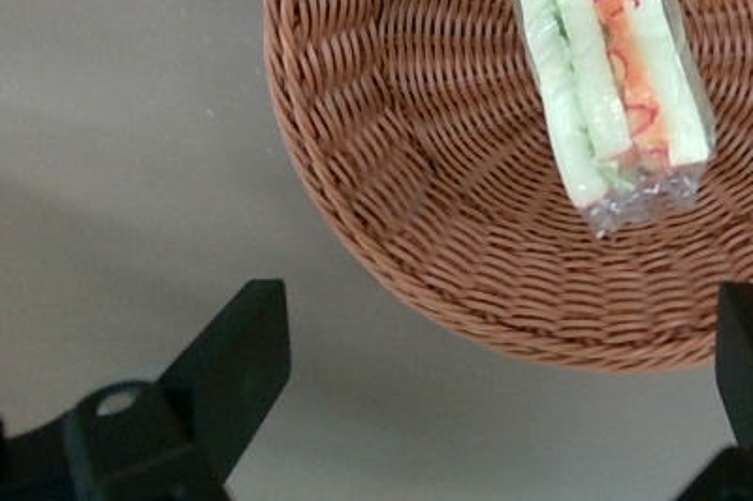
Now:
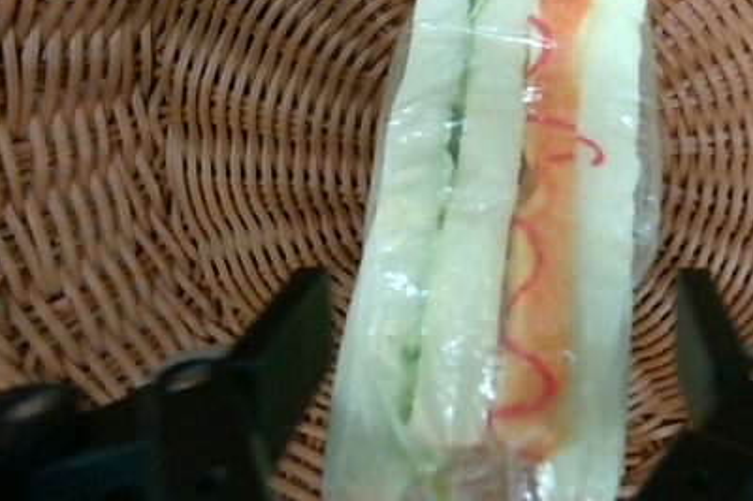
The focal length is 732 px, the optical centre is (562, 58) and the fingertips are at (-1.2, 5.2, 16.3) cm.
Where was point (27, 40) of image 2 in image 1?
[325, 96]
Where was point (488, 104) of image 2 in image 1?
[570, 3]
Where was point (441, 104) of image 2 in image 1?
[547, 15]
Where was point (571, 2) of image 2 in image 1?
out of view
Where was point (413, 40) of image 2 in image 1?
out of view
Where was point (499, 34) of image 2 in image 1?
out of view
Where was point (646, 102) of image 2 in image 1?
out of view
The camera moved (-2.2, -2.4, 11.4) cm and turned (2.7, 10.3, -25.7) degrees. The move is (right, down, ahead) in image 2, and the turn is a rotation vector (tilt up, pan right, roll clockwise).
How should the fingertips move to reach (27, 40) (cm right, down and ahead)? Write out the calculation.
Match in image 1: (325, 96)
Lens distortion: small
Without the rotation = (325, 96) rotated by (-2.7, -10.3, 25.7) degrees = (173, -12)
Disparity in x = 173 − 27 = 146 px
Pixels from centre = 173 − 562 = -389 px
Depth = (focal length × move right − pixels from centre × move ahead) ÷ disparity = (732 × (-2.2) − (-389) × 11.4) ÷ 146 = (-1610.4 − (-4434.6)) ÷ 146 = 2824.2 ÷ 146 = 19.3 cm
Right of the camera = (x − centre x) × depth ÷ focal length = (27 − 562) × 19.3 ÷ 732 = -14.1 cm
Down from the camera = (y − centre y) × depth ÷ focal length = (40 − 58) × 19.3 ÷ 732 = -0.5 cm
Offset = (right, down, depth) − fingertips = (-14.1, -0.5, 19.3) − (-1.2, 5.2, 16.3) = (-12.9, -5.7, 3.0) cm
Is that point where the fingertips would close? no
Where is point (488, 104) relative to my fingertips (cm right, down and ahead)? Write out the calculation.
Match in image 1: (570, 3)
Lens distortion: small
Without the rotation = (570, 3) rotated by (-2.7, -10.3, 25.7) degrees = (458, 16)
Disparity in y = 16 − 104 = -88 px
Pixels from centre = 16 − 58 = -42 px
Depth = (focal length × move down − pixels from centre × move ahead) ÷ disparity = (732 × (-2.4) − (-42) × 11.4) ÷ (-88) = (-1756.8 − (-478.8)) ÷ (-88) = -1278 ÷ (-88) = 14.5 cm
Right of the camera = (x − centre x) × depth ÷ focal length = (488 − 562) × 14.5 ÷ 732 = -1.5 cm
Down from the camera = (y − centre y) × depth ÷ focal length = (104 − 58) × 14.5 ÷ 732 = 0.9 cm
Offset = (right, down, depth) − fingertips = (-1.5, 0.9, 14.5) − (-1.2, 5.2, 16.3) = (-0.3, -4.3, -1.8) cm
Is that point where the fingertips would close? no
